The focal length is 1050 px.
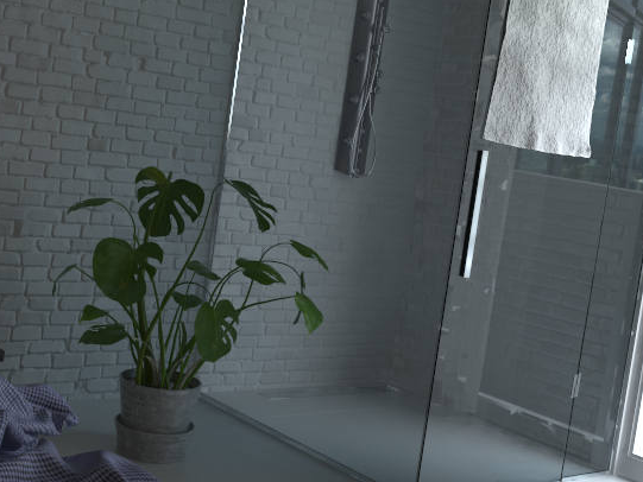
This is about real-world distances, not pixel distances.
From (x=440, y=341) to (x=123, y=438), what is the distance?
3.90 feet

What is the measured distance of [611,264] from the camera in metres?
4.28

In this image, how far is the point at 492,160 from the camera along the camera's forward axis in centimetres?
370

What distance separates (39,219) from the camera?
413cm

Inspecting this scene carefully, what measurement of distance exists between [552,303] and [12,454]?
2.46 metres

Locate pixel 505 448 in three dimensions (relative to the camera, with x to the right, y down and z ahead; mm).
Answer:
(688, 776, 4033)

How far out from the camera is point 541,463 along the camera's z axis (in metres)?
4.20

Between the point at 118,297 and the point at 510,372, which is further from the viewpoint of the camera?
the point at 510,372

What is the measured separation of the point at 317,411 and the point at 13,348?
4.07 ft

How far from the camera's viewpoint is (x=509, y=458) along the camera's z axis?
13.3 ft

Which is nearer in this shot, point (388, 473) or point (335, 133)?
point (388, 473)

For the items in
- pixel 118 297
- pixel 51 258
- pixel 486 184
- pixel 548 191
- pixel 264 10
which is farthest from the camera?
pixel 264 10

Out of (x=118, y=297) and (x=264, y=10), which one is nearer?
(x=118, y=297)

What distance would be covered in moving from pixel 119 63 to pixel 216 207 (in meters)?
0.81

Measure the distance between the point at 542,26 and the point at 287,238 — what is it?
1318 mm

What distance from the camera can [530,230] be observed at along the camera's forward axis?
12.8 feet

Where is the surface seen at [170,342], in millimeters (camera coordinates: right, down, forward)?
(-673, 452, 4660)

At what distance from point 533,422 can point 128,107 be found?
2046 millimetres

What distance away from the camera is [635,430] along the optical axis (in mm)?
4479

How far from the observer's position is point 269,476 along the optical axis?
151 inches

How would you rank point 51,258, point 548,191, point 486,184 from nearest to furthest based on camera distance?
point 486,184 < point 548,191 < point 51,258

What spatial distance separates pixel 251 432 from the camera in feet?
14.2

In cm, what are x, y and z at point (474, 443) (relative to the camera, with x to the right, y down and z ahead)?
(56, 74, 391)
